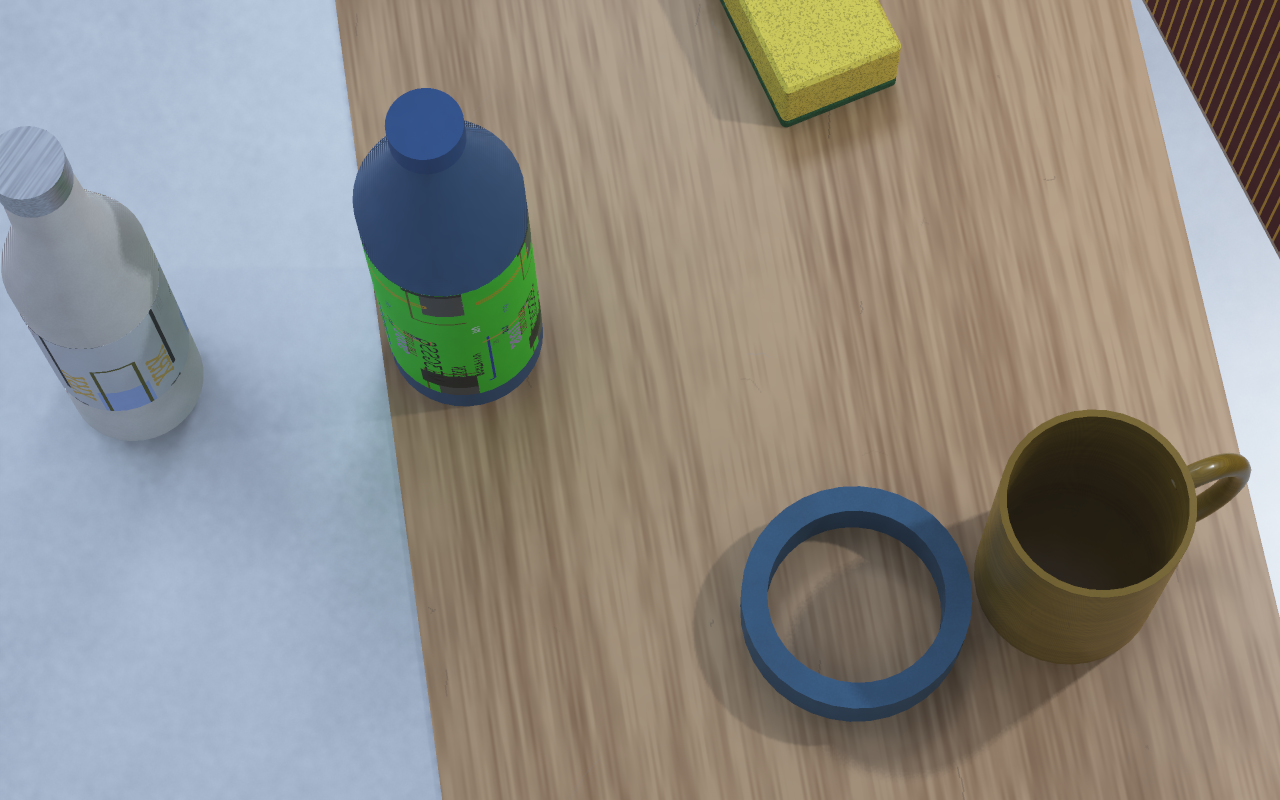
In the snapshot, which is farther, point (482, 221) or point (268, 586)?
point (268, 586)

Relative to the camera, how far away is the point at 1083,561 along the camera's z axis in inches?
48.41

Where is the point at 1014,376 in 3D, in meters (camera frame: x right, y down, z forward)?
(0.167, -0.010, 1.263)

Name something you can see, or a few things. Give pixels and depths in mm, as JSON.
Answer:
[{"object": "mug", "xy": [1091, 532], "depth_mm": 1234}]

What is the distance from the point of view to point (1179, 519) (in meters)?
1.155

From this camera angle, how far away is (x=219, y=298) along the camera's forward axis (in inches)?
50.57

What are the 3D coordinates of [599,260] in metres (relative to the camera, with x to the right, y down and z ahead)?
(-0.018, -0.063, 1.285)

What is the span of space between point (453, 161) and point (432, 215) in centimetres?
3.1

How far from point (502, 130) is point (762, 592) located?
25.8 cm

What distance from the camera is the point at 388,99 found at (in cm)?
131.5

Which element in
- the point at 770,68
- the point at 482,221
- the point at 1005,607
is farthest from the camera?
the point at 770,68

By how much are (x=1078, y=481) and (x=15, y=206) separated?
1.531 feet

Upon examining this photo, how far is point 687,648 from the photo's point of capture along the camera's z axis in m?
1.223

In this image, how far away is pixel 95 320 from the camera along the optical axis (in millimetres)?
1131

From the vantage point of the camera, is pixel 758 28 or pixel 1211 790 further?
pixel 758 28

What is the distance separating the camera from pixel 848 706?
3.900 ft

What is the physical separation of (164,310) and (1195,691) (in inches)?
18.37

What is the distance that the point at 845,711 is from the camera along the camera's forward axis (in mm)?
1195
